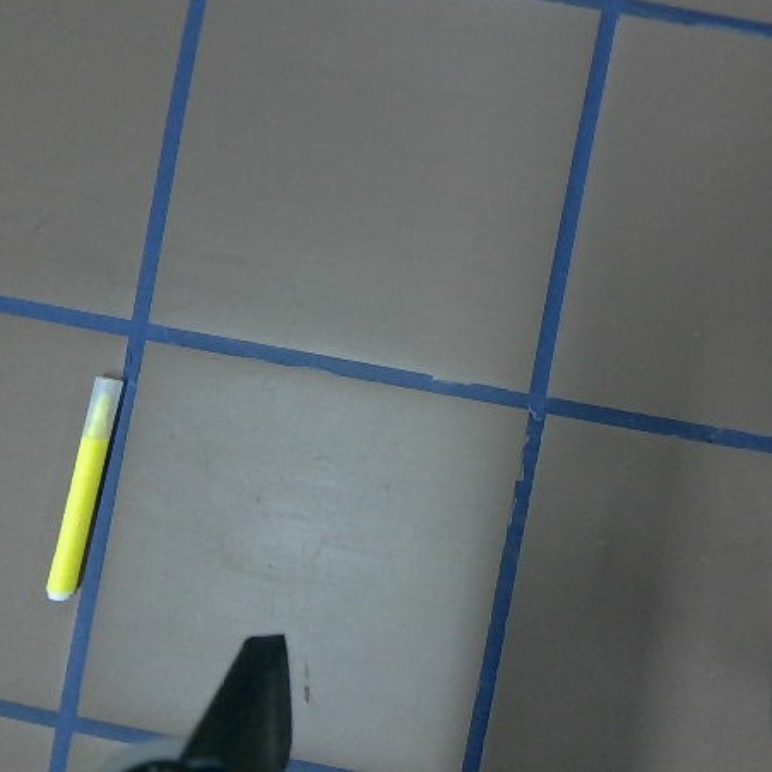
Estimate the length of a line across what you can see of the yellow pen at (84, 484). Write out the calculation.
Real size: about 13.1 cm
Edges: (58, 599), (109, 379)
Apparent size = sqrt((109 - 58)^2 + (599 - 379)^2) = 226 px
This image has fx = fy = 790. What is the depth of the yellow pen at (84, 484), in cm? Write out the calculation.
Distance = focal length * real size / apparent size = 790 * 13.1 / 226 = 45.8 cm
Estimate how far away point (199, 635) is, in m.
0.47
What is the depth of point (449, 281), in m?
0.47
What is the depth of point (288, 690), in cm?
14.7
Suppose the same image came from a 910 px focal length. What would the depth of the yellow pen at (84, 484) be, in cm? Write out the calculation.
Distance = focal length * real size / apparent size = 910 * 13.1 / 226 = 52.7 cm
